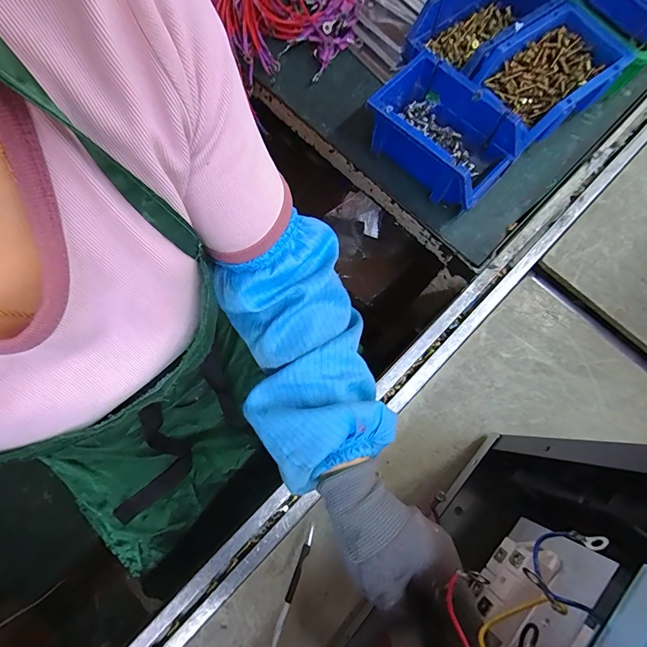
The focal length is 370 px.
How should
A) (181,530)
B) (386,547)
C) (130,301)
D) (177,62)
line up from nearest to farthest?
(177,62) < (130,301) < (386,547) < (181,530)

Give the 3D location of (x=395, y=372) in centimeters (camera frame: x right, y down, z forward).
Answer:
(8.6, 5.9, 44.3)

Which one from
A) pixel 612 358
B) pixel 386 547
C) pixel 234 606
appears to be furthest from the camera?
pixel 612 358

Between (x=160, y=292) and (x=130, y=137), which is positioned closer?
(x=130, y=137)

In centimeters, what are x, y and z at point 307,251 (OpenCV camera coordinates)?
(-1.3, -5.7, 29.8)

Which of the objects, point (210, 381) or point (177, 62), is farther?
point (210, 381)

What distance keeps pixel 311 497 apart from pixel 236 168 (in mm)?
338

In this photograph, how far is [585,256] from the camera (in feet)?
1.58

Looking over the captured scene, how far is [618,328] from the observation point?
1.526ft

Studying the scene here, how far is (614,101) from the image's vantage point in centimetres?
52.2

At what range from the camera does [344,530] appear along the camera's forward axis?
26.9cm

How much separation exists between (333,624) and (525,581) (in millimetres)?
212

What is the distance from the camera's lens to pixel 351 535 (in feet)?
0.87

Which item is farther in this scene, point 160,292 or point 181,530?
point 181,530

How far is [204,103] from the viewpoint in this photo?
0.637 feet

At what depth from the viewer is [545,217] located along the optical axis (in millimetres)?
497

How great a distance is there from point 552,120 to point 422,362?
0.32m

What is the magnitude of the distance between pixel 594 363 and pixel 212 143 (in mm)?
474

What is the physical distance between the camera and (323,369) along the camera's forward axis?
0.969ft

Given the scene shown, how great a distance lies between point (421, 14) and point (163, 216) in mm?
476

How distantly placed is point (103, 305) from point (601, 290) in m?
0.54

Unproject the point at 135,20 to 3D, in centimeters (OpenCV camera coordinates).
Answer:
(-7.9, -12.7, 15.8)

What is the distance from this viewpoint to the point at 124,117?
0.551ft
